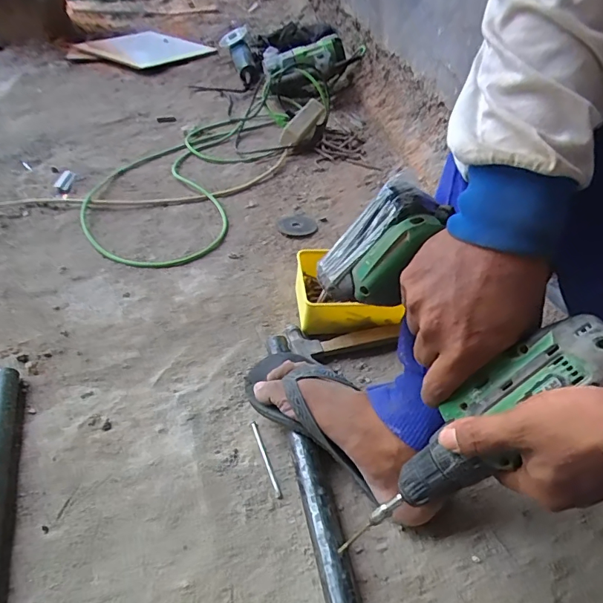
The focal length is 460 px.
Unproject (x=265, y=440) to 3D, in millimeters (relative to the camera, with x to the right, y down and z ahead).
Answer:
(-43, 167, 548)

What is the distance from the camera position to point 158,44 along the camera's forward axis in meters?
1.88

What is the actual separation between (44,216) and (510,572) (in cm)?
90.6

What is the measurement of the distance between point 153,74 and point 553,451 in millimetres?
1562

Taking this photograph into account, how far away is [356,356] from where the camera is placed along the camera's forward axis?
0.64m

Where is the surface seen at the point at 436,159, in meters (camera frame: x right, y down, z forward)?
(0.260, -0.274, 0.879)

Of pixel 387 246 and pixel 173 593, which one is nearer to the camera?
pixel 387 246

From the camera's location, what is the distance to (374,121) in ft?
3.85

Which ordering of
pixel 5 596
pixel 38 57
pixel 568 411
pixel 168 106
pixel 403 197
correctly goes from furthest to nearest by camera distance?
1. pixel 38 57
2. pixel 168 106
3. pixel 5 596
4. pixel 403 197
5. pixel 568 411

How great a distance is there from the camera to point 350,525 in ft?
1.56

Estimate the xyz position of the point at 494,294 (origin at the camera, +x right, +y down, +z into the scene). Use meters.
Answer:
(0.130, -0.005, 0.308)

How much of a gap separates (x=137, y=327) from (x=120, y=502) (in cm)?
25.7

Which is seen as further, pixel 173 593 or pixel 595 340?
pixel 173 593

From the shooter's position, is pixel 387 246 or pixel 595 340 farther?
pixel 387 246

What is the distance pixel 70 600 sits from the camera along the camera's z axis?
422 mm

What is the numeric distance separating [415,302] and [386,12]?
1024 millimetres

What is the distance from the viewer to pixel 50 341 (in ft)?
2.11

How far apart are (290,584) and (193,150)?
92.9 centimetres

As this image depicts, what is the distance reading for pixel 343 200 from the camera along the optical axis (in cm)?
93.2

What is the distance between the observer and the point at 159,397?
58.8cm

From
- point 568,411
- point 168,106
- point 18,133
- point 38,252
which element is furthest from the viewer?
point 168,106

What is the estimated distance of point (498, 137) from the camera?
1.018 ft

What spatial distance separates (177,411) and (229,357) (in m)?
0.10
